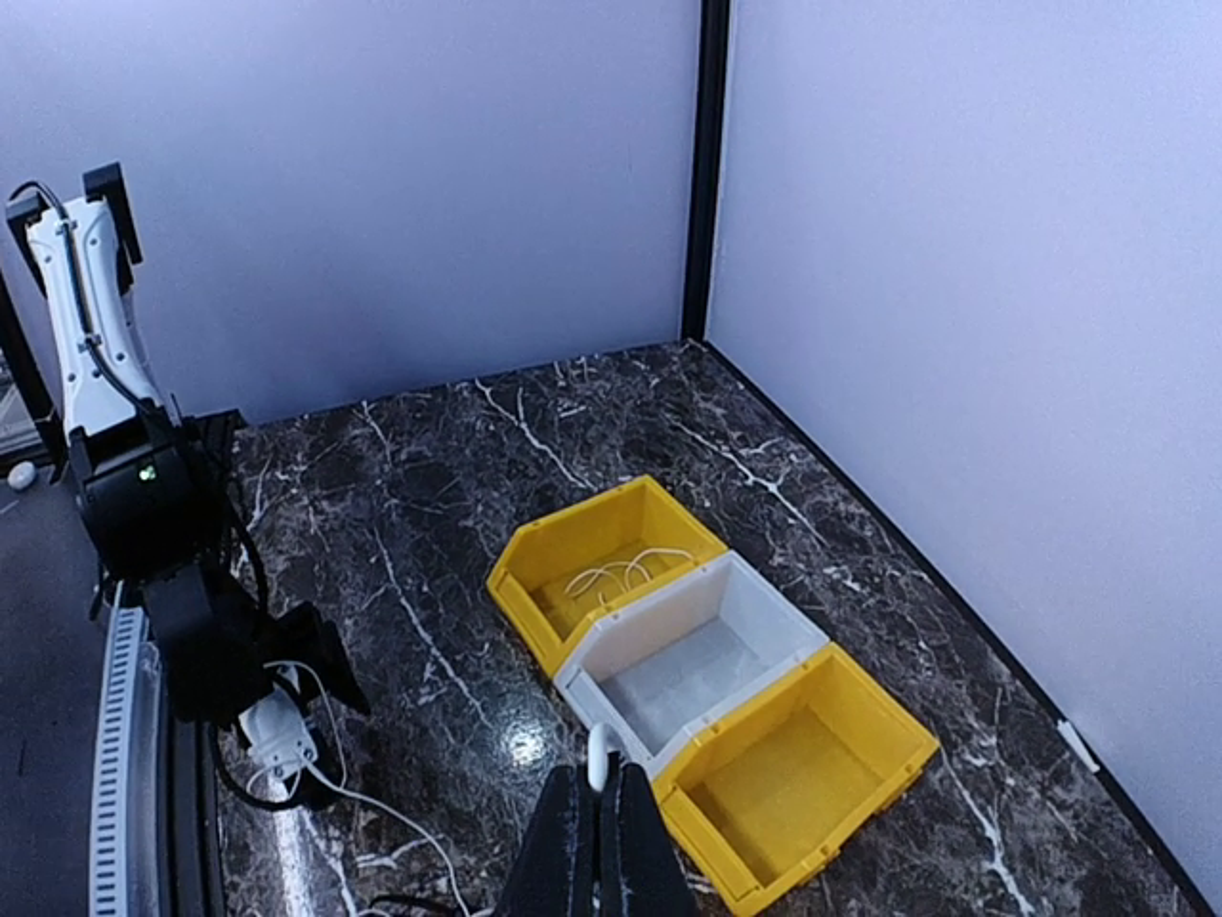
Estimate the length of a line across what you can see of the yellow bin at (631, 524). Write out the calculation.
Physical size ≈ 18.2 cm
Opposite edges: (512, 620), (675, 501)
Size in pixels = √((675 − 512)² + (620 − 501)²) = 202 px
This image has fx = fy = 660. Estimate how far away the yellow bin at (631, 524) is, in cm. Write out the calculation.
Depth = focal length × physical size ÷ size in pixels = 660 × 18.2 ÷ 202 = 59.5 cm
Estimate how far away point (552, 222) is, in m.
0.88
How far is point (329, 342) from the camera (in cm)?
85.8
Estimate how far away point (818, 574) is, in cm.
63.0
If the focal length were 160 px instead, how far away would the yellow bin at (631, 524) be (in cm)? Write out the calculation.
Depth = focal length × physical size ÷ size in pixels = 160 × 18.2 ÷ 202 = 14.4 cm
